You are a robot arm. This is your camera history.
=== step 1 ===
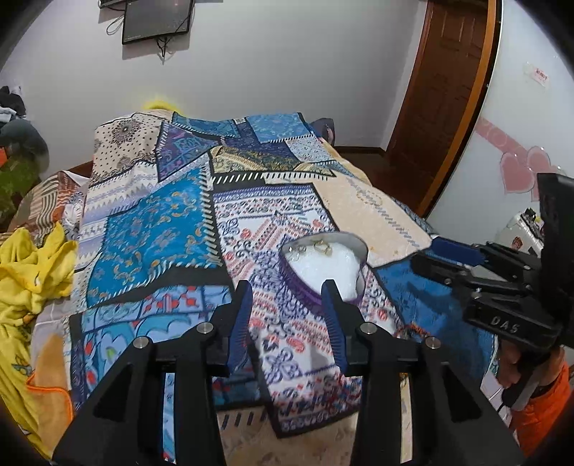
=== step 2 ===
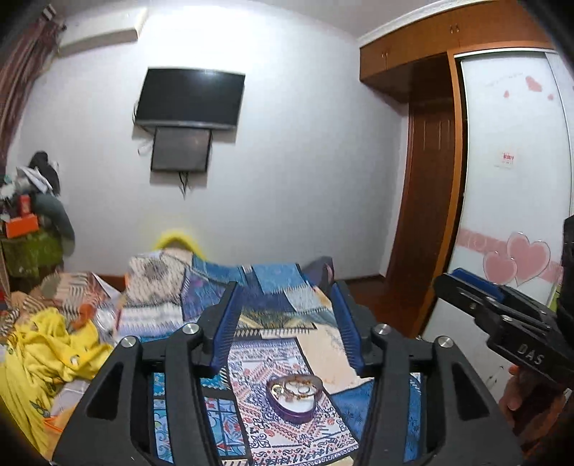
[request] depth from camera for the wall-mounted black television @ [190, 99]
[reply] about 117.8 centimeters
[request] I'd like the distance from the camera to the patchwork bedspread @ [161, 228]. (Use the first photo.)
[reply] about 24.7 centimeters
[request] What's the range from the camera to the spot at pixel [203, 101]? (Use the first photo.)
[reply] about 116.3 centimeters
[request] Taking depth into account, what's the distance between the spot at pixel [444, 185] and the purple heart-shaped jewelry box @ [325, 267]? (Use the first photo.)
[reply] about 121.4 centimeters
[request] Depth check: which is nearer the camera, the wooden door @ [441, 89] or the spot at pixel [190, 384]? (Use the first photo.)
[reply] the spot at pixel [190, 384]
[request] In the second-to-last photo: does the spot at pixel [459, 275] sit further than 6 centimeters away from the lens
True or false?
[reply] true
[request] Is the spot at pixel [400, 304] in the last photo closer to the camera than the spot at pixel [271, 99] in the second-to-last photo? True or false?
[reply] false
